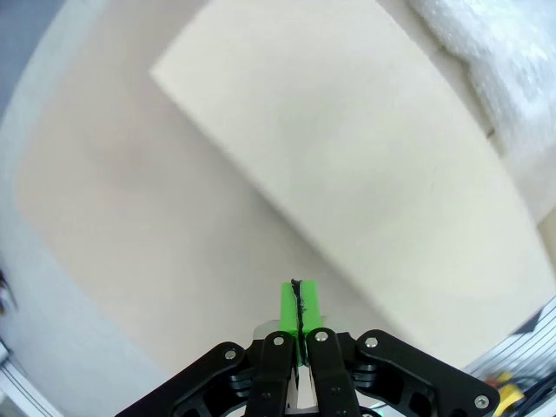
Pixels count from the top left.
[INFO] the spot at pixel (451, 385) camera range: 0.075m
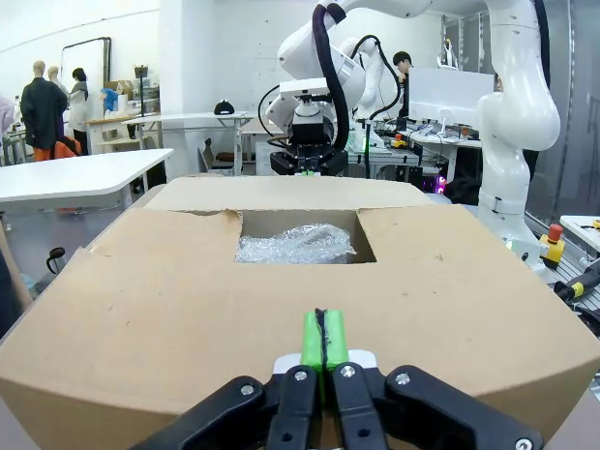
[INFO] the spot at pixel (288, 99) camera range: 0.574m
